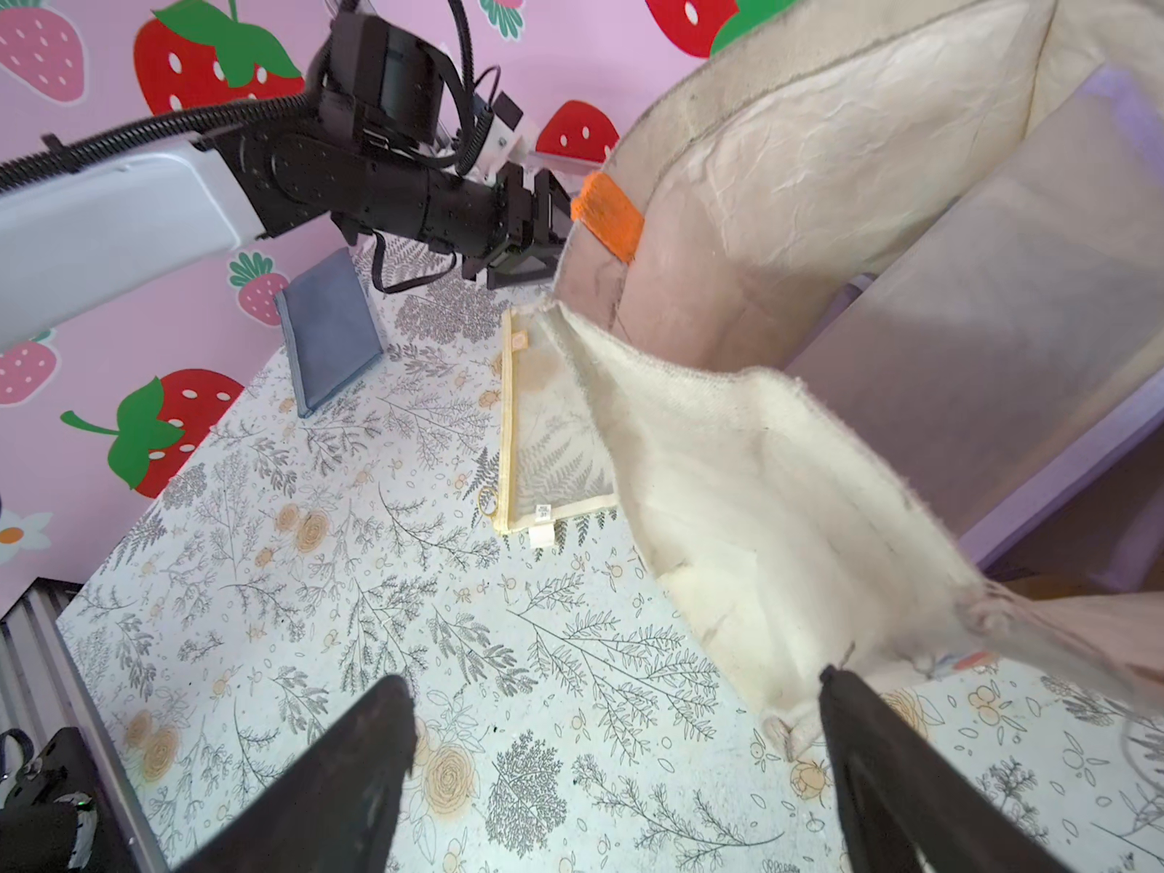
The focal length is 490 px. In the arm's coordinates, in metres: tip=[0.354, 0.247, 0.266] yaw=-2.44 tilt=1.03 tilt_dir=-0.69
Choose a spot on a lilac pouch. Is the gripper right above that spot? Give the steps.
Lilac pouch: pixel (1056, 302)
Going straight down, the gripper lands at: (728, 732)
Gap right in the picture ≈ 0.167 m
Gap up in the picture ≈ 0.147 m
Picture right, in the arm's axes = (cos(yaw), sin(yaw)) = (cos(-2.44), sin(-2.44)) = (-0.764, -0.645)
Picture up, in the arm's axes = (-sin(yaw), cos(yaw)) = (0.645, -0.764)
Move = gap right · picture right + gap up · picture up = 0.167 · (-0.764, -0.645) + 0.147 · (0.645, -0.764) = (-0.033, -0.220) m
New position = tip + move = (0.354, 0.247) + (-0.033, -0.220) = (0.321, 0.027) m
Length of the move = √((-0.033)² + (-0.220)²) = 0.222 m
Lined up (within 0.02 m)? 0.222 ≥ 0.02, so no
